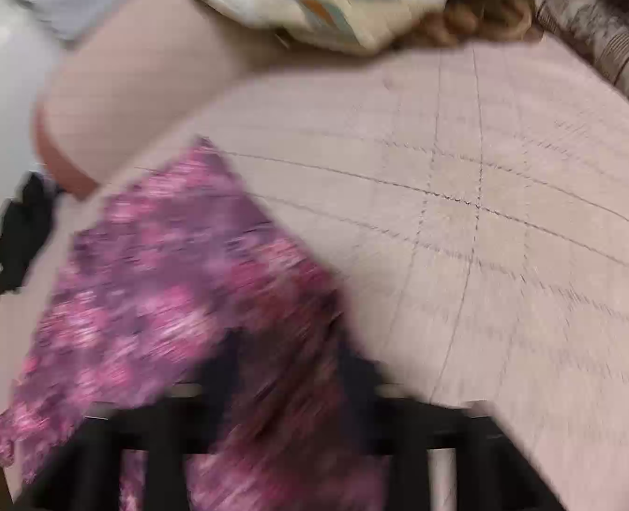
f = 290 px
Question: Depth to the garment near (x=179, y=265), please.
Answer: Maybe 20.3 cm.

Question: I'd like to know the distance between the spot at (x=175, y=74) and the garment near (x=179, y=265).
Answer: They're about 26.7 cm apart.

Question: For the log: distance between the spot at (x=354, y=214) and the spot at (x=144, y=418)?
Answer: Around 16.0 cm.

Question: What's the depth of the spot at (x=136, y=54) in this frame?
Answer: Its depth is about 25.2 cm.

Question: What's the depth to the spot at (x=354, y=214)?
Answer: The spot at (x=354, y=214) sits about 18.4 cm away.

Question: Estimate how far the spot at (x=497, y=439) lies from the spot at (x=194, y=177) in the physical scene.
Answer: Roughly 26.2 cm.

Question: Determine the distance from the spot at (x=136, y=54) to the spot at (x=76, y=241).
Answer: Approximately 26.5 cm.

